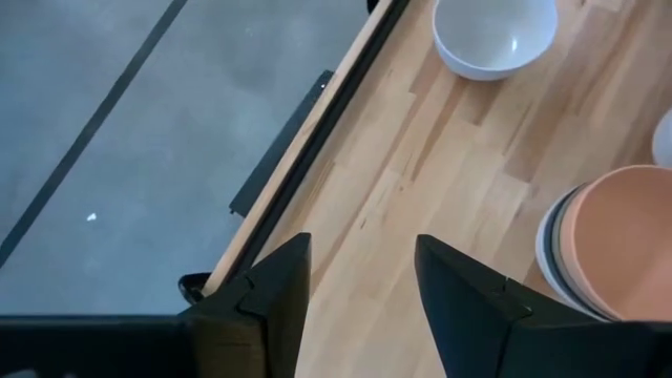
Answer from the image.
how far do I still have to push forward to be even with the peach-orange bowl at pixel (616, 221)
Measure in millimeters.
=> It's 191mm.
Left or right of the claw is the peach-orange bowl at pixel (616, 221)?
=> Right, as far as I can tell.
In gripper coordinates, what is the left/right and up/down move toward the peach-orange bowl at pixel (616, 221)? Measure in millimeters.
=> You'd move 250mm to the right and 78mm down.
